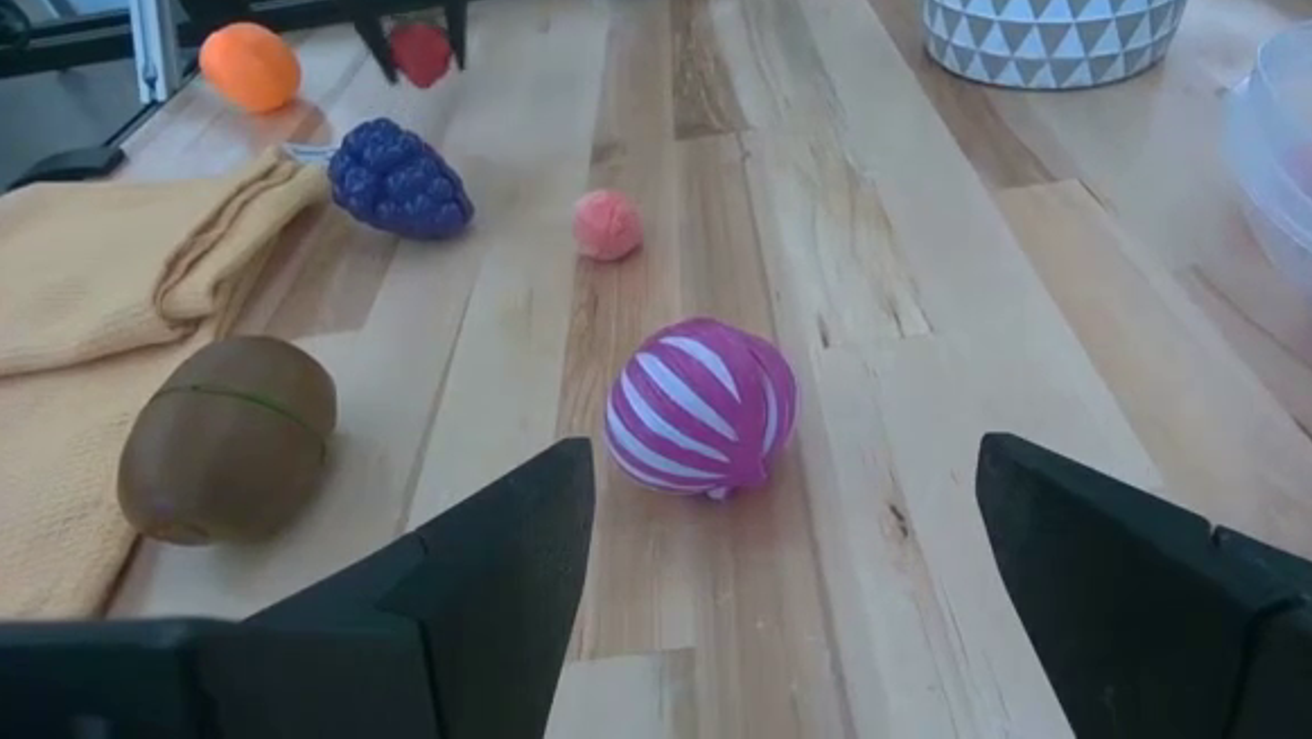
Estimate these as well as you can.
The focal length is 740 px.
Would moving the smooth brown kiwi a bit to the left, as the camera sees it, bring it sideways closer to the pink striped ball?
no
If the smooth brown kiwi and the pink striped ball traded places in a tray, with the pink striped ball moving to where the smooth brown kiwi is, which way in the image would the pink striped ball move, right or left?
left
